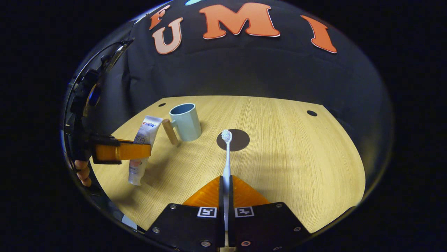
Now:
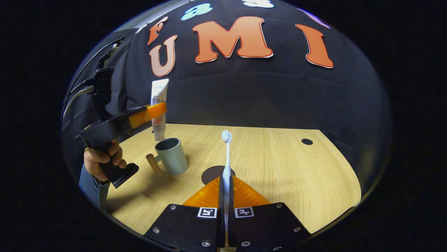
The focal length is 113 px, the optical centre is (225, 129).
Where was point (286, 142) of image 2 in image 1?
[293, 111]
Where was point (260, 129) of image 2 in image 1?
[267, 100]
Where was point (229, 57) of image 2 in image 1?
[237, 34]
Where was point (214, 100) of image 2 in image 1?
[223, 72]
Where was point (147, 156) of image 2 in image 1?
[163, 122]
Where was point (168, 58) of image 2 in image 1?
[174, 37]
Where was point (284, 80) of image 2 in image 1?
[291, 56]
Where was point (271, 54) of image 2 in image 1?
[279, 34]
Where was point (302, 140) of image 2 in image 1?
[307, 112]
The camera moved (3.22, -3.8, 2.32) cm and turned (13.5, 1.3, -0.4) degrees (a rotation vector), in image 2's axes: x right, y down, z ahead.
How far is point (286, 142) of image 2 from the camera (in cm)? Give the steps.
Same point in image 1: (293, 111)
Lens distortion: too large to triangulate
Depth by eye ≈ 38.4 cm
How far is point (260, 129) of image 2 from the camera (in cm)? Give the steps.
Same point in image 1: (267, 100)
Lens distortion: too large to triangulate
Depth by eye ≈ 51.9 cm
